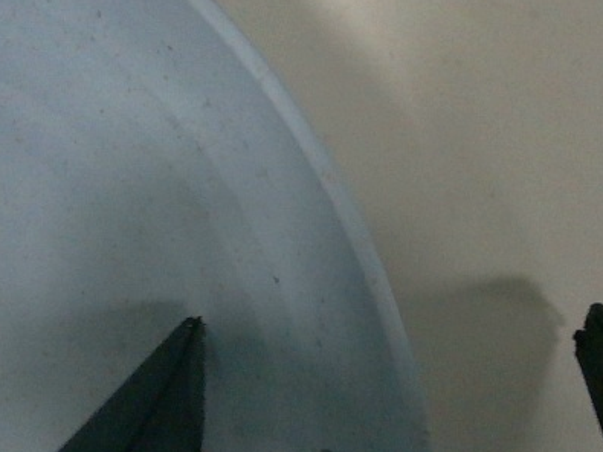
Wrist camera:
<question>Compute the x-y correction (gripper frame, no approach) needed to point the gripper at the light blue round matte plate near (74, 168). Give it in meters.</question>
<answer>0.049 m left and 0.021 m up</answer>
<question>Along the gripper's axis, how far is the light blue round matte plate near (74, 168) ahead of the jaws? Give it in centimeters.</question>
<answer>1.5 cm</answer>
